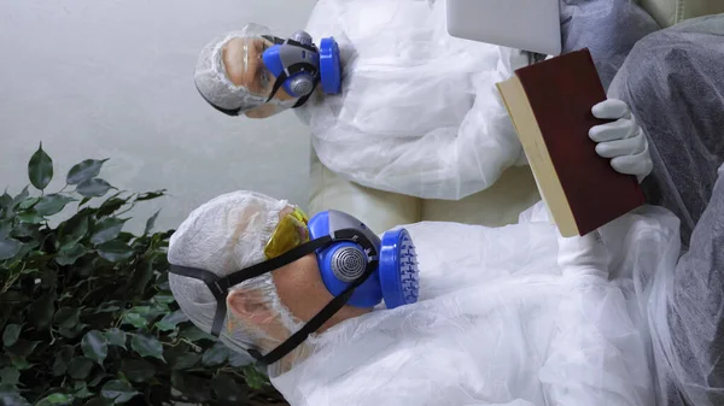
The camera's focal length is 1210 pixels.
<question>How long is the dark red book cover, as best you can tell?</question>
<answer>Approx. 0.6 feet</answer>
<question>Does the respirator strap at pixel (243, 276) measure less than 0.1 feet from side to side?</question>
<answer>Yes</answer>
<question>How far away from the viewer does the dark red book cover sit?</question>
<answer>Approx. 4.5 feet</answer>
